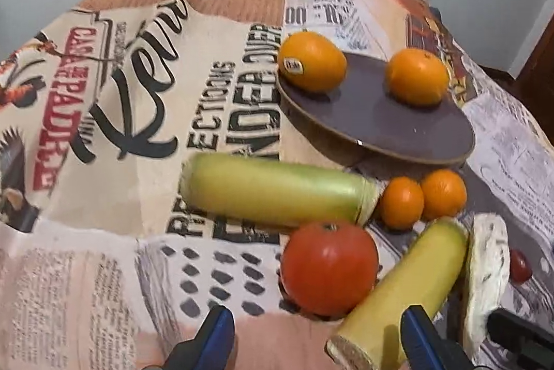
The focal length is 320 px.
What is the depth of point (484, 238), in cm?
17.0
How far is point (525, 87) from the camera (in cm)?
169.9
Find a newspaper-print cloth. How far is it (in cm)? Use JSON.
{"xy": [60, 256], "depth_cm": 13.7}
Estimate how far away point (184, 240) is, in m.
0.174
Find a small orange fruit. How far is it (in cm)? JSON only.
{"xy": [417, 76], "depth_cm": 27.6}
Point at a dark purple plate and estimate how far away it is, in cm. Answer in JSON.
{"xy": [359, 111], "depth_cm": 27.5}
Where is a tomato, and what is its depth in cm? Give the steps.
Pixel: (328, 261)
Opposite edges: (280, 269), (377, 269)
Apparent size = 377 - 280 = 97 px
Real size ≈ 4.8 cm
Depth = focal length · real size / apparent size = 320 · 4.8 / 97 = 15.8 cm
